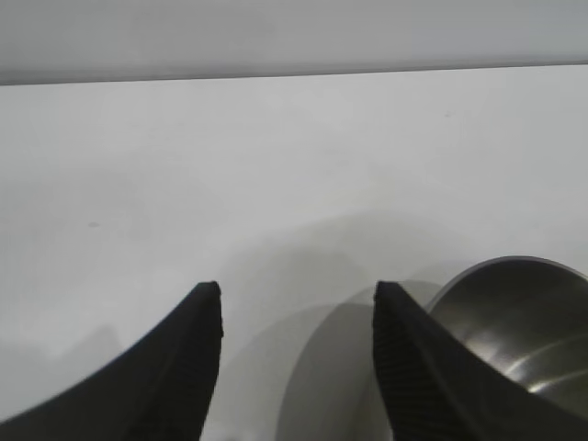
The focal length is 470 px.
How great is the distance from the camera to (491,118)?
0.47m

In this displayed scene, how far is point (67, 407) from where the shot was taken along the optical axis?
6.7 centimetres

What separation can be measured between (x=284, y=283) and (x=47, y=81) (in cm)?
20.2

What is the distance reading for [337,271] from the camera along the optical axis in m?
0.32

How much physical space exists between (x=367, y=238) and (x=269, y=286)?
0.09 m

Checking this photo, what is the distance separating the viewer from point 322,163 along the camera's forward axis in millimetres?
357

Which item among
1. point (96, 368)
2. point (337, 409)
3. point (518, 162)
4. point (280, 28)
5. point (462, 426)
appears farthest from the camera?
point (518, 162)

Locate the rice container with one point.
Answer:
[524, 322]

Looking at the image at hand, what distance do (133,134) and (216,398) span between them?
168 mm

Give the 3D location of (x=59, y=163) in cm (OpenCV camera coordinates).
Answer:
(-13.9, -2.6, 27.0)

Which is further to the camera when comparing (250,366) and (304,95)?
(304,95)

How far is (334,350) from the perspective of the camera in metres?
0.29

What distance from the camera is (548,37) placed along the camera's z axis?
0.54m

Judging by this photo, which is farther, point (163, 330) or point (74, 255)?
point (74, 255)

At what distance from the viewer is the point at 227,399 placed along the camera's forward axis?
0.832 ft

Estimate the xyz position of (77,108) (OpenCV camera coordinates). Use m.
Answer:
(-0.139, -0.061, 0.292)

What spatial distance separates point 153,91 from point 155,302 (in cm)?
14.8

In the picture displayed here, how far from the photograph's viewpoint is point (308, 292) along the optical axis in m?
0.30
